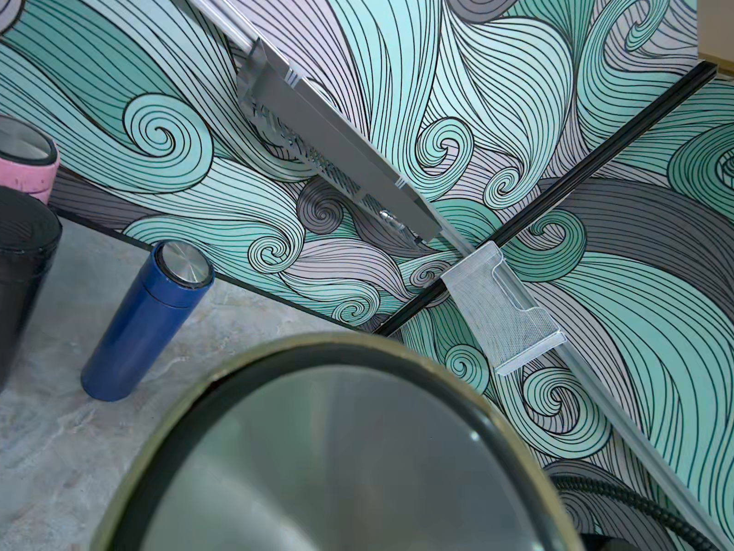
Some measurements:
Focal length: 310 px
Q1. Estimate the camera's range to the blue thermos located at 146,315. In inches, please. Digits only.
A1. 11.6

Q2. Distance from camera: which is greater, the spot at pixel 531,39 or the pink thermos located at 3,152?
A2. spot at pixel 531,39

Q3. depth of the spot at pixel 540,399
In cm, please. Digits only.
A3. 72.8

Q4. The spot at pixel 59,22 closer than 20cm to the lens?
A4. No.

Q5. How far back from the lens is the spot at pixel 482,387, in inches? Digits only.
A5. 31.8

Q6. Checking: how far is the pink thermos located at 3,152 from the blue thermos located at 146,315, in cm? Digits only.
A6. 16.9

